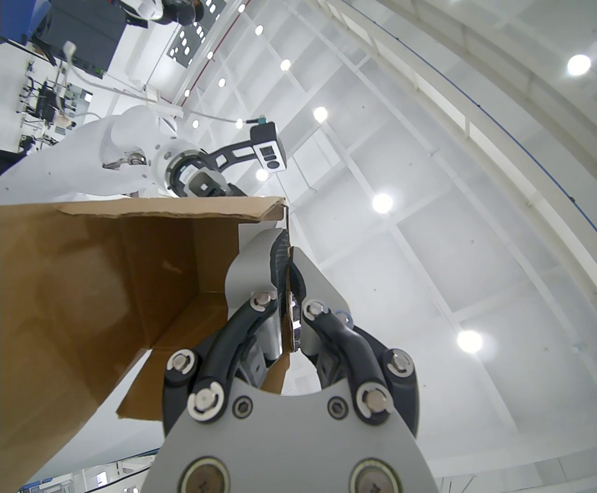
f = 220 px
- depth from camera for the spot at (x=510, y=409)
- 3.86 m
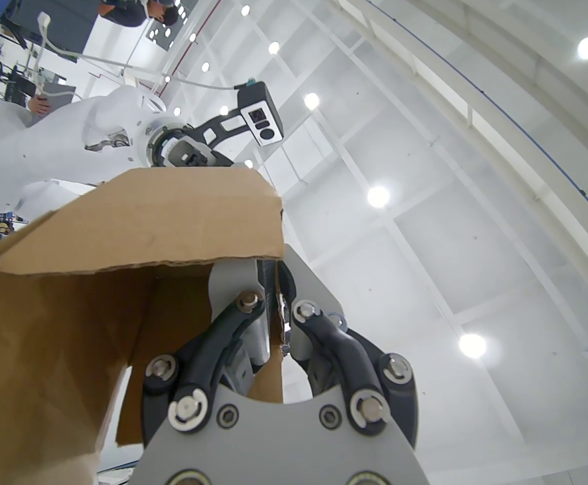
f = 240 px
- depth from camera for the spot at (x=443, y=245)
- 4.45 m
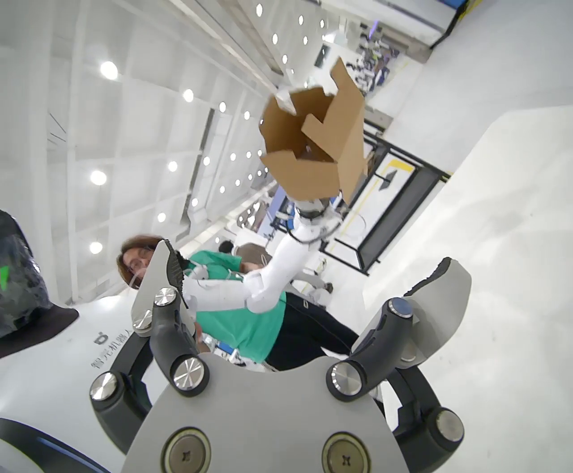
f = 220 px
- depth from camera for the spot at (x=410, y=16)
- 2.60 m
